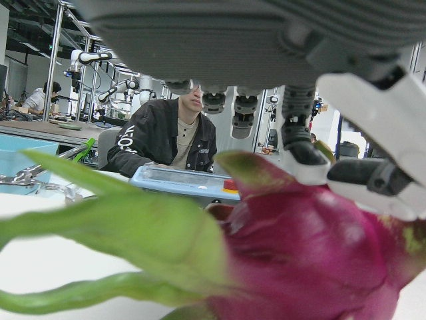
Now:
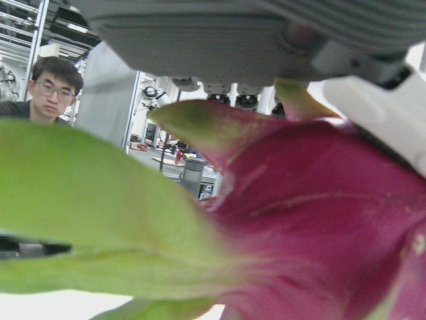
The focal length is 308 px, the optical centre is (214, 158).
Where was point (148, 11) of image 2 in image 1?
moved
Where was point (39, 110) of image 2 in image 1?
[187, 105]
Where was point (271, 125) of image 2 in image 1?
moved
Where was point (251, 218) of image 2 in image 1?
moved
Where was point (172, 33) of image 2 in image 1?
moved
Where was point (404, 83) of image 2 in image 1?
moved
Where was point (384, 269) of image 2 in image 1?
out of view
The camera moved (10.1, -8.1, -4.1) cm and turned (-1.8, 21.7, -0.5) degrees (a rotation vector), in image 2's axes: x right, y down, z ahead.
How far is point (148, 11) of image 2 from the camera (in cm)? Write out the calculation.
Same point in image 1: it moved, so can't triangulate
Estimated depth ≈ 7.2 cm
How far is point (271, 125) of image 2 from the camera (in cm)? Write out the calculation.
Same point in image 1: it moved, so can't triangulate
Estimated depth ≈ 9.9 cm
